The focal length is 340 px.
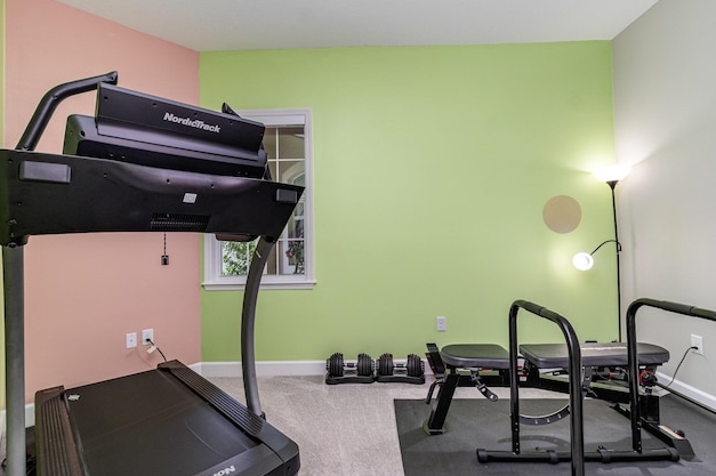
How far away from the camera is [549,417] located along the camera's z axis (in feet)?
5.87

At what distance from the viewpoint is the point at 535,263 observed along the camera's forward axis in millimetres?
2971

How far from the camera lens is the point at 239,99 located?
9.88 ft

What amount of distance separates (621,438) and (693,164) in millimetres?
1884

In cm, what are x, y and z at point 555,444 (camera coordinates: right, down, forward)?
(111, 116, 191)

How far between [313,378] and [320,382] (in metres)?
0.12

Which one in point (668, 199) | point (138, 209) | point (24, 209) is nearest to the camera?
point (24, 209)

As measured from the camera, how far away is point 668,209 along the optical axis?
253cm

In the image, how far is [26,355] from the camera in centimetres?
221

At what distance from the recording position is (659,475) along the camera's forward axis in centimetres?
165

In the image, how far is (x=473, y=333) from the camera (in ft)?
9.67

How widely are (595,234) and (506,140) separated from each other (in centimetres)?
113

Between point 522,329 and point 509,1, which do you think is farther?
point 522,329

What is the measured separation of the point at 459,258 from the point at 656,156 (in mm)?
1662

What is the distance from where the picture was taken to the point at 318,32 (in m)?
2.79

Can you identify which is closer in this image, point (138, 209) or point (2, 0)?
point (138, 209)

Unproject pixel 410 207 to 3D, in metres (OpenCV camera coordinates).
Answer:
(0.47, -0.27, 3.00)

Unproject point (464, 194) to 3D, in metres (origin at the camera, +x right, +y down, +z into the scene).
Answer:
(0.93, -0.38, 2.99)

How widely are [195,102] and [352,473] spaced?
3.00m

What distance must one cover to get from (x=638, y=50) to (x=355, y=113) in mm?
2327

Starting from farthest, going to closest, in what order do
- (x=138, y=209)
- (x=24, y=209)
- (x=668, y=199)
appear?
(x=668, y=199)
(x=138, y=209)
(x=24, y=209)

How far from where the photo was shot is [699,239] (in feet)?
7.61
